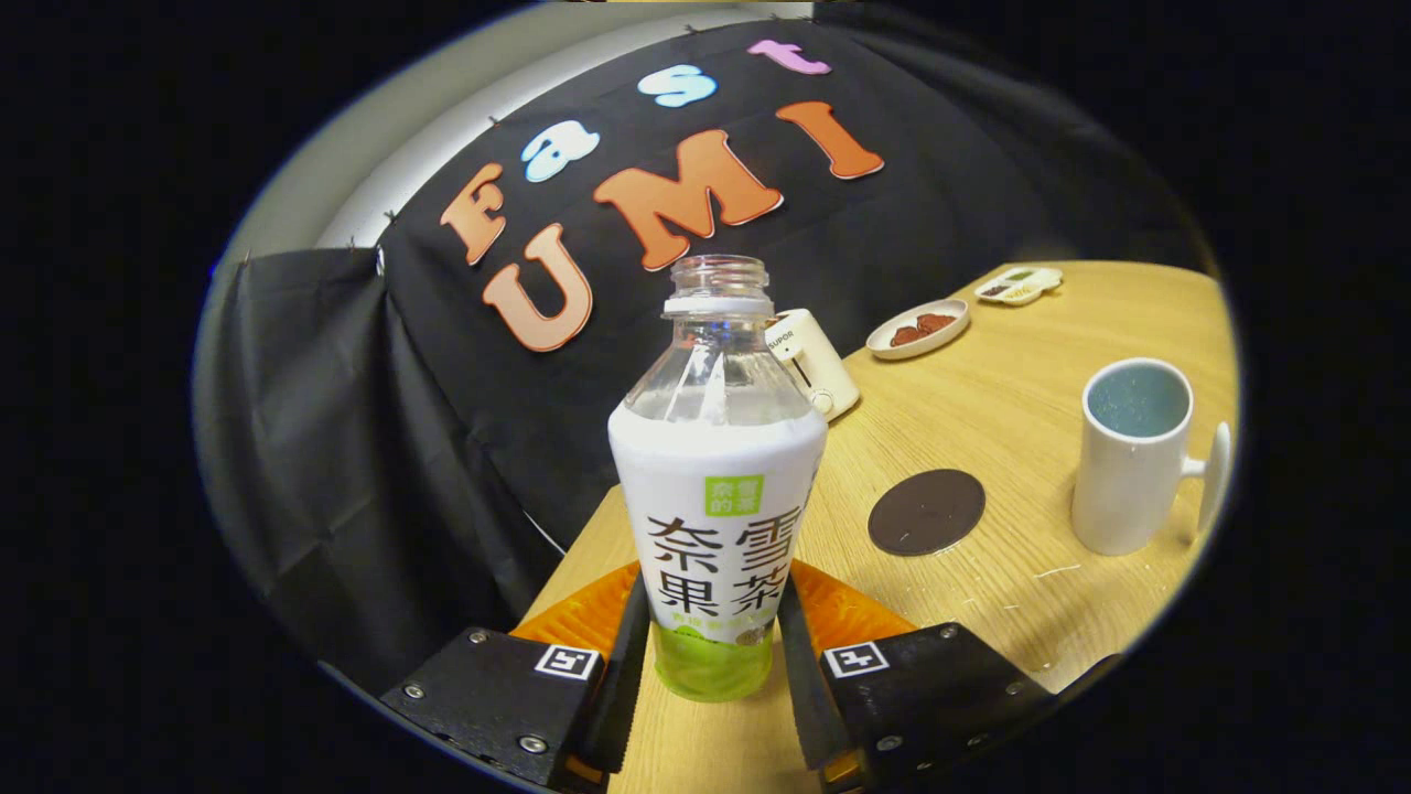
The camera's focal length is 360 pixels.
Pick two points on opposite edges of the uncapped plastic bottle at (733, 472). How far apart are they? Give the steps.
Actual size ≈ 5.1 cm
Endpoints: (624, 495), (821, 455)
Apparent size = √((821 - 624)² + (495 - 455)²) = 201 px
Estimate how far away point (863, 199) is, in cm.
60.6
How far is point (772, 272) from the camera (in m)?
0.669
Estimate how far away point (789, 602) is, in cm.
10.8
